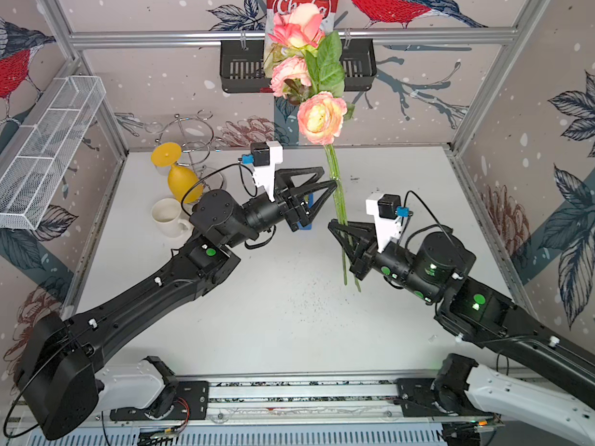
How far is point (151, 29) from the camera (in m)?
0.941
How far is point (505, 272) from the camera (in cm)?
96.4
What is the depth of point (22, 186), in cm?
73.2
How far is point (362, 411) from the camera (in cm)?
73.5
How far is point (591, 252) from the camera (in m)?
0.738
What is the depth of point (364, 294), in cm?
88.4
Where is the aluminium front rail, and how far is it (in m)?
(354, 398), 0.759 m
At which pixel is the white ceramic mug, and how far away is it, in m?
(165, 213), 0.984 m
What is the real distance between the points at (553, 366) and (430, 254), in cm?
20.1
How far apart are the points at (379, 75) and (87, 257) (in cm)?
103.0
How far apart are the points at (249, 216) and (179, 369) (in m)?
0.472
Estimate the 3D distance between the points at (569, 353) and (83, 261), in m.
1.086
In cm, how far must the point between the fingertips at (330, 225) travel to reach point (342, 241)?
3.6
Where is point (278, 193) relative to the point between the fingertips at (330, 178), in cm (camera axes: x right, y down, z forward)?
-8.8, 2.4, -2.9
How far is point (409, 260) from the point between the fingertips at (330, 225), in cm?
14.6
